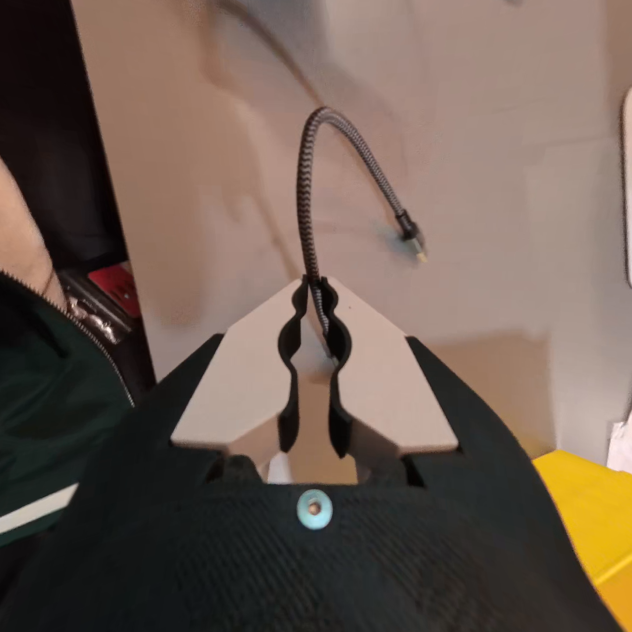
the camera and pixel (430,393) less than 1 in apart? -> Nope.
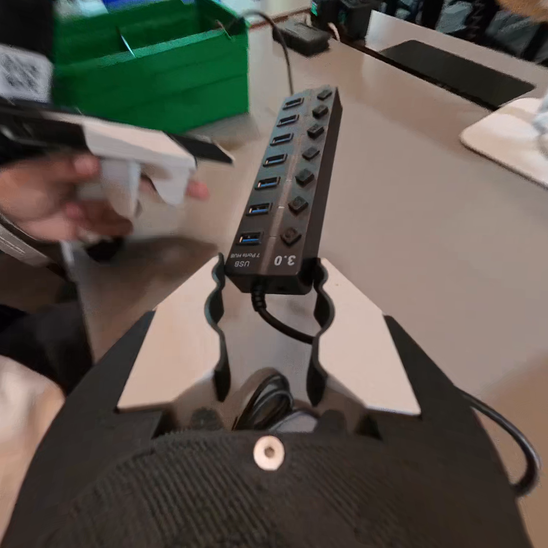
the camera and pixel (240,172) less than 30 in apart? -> Yep.
